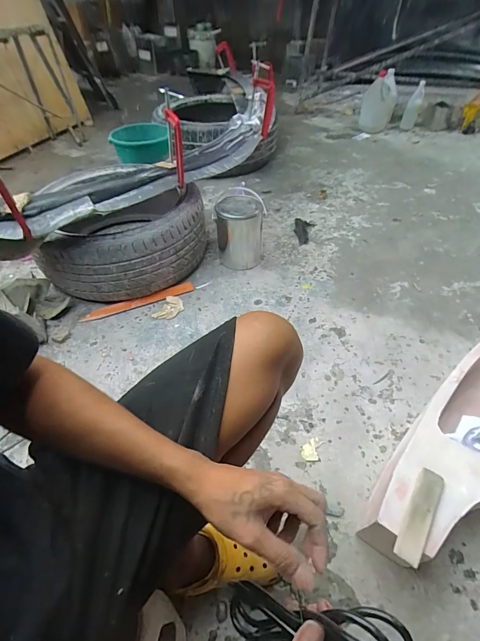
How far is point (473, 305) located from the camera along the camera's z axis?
41.30 inches

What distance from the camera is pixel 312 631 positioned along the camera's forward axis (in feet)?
0.897

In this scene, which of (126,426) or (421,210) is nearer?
(126,426)

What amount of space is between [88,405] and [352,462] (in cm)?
60.9

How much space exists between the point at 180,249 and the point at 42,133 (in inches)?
64.01

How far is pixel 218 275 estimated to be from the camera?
1162 millimetres

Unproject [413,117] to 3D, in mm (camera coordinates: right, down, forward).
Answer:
(1222, -1428, 2304)

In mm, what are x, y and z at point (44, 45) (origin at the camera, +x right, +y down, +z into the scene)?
(-956, -1344, 1598)

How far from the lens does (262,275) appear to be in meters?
1.166

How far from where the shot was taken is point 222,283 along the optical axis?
1.141 metres

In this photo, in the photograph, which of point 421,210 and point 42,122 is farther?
point 42,122

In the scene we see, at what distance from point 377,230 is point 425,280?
13.69 inches

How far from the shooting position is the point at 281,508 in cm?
30.9

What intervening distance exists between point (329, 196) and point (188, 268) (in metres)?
0.888

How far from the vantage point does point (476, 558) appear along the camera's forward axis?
23.74 inches

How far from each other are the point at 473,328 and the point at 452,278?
237mm

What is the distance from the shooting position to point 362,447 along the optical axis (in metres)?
0.747

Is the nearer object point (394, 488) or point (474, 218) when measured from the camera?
point (394, 488)

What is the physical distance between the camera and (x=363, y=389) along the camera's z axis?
85.1cm

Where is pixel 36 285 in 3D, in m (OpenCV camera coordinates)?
(-0.661, -0.113, 1.062)

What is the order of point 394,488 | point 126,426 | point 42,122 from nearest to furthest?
point 126,426 < point 394,488 < point 42,122

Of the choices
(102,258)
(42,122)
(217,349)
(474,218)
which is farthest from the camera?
(42,122)

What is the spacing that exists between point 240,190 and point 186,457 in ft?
3.407
